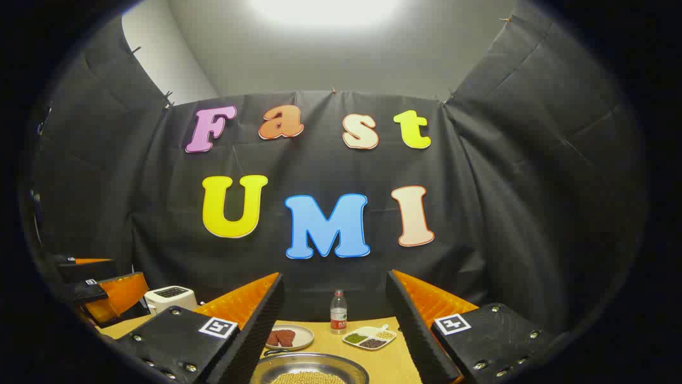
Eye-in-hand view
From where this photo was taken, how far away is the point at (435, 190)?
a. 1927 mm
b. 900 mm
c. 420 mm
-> b
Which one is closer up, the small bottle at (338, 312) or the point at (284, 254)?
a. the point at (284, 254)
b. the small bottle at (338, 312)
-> b
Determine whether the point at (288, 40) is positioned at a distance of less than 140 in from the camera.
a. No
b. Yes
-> b
